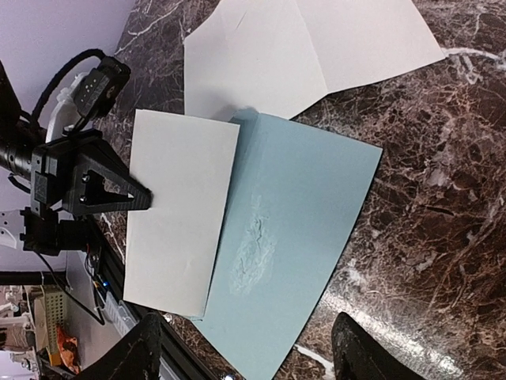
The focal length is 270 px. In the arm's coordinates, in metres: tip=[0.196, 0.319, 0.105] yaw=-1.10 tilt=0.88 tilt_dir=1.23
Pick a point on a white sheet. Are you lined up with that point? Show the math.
White sheet: pixel (182, 160)
Where the gripper would land if lowered vertically: (339, 284)
Error right in the picture ~ -0.115 m
Error up in the picture ~ 0.096 m
Picture right, in the arm's axes = (cos(yaw), sin(yaw)) = (cos(-1.10), sin(-1.10)) = (0.454, -0.891)
Picture up, in the arm's axes = (-sin(yaw), cos(yaw)) = (0.891, 0.454)
Move = error right * picture right + error up * picture up = -0.115 * (0.454, -0.891) + 0.096 * (0.891, 0.454) = (0.033, 0.146) m
Target = tip + move = (0.196, 0.319) + (0.033, 0.146) = (0.229, 0.465) m
Distance to move = sqrt(0.033**2 + 0.146**2) = 0.150 m
Lined up (within 0.02 m)? 0.150 >= 0.02, so no
